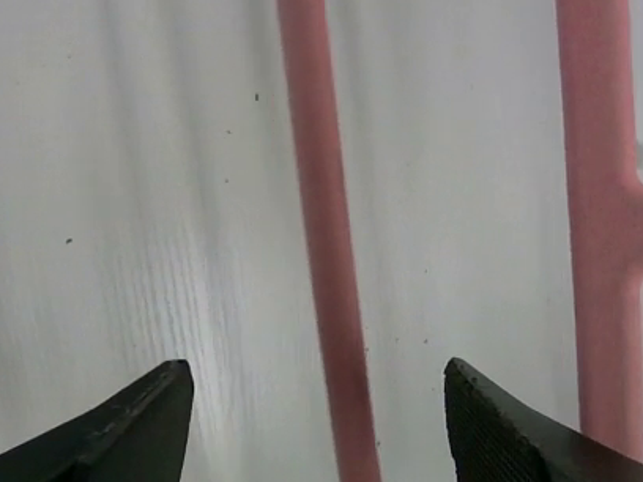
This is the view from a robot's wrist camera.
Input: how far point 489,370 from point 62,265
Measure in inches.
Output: 10.7
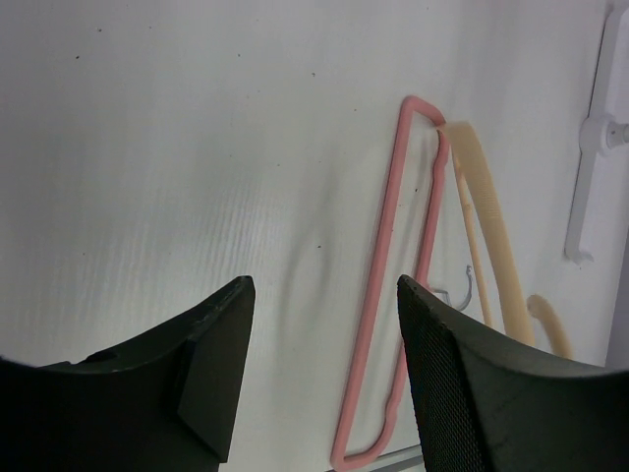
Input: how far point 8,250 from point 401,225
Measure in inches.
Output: 11.3
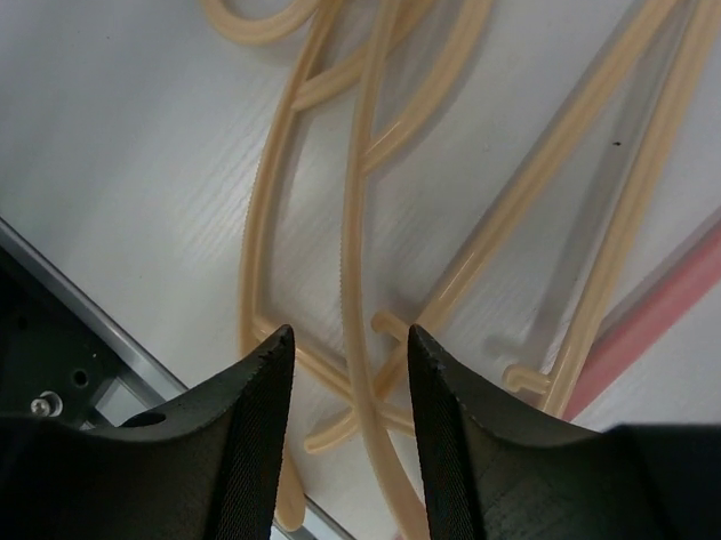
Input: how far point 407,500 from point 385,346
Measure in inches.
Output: 2.4
